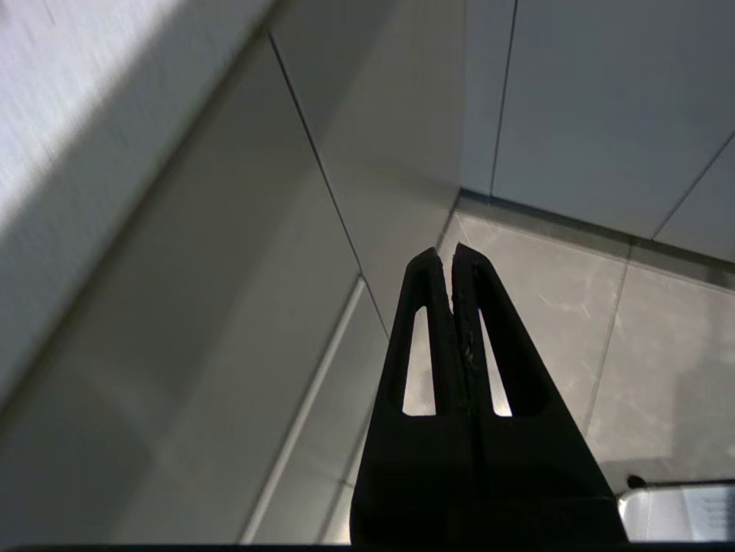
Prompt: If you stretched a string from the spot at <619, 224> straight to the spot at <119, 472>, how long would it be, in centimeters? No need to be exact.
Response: 87 cm

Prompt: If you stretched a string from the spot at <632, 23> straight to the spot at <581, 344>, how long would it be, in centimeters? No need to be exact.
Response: 55 cm

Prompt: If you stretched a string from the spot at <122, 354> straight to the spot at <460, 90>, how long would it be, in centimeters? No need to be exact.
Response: 61 cm

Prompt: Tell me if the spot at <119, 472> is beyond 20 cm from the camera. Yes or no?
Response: yes

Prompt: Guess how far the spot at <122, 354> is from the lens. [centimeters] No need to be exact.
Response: 26 cm

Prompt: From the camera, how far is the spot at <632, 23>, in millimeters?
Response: 556 mm

